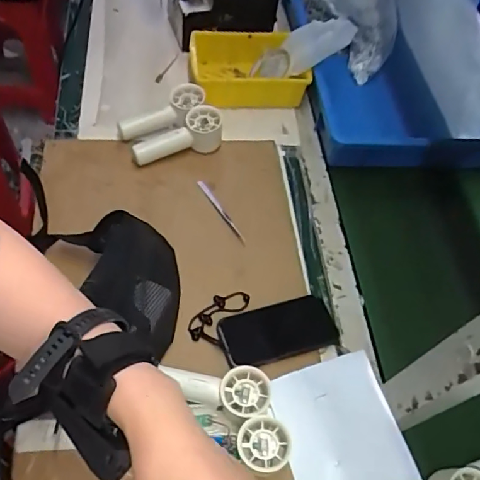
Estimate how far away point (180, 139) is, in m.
0.741
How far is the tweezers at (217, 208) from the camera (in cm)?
73.0
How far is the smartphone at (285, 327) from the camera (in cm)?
63.2
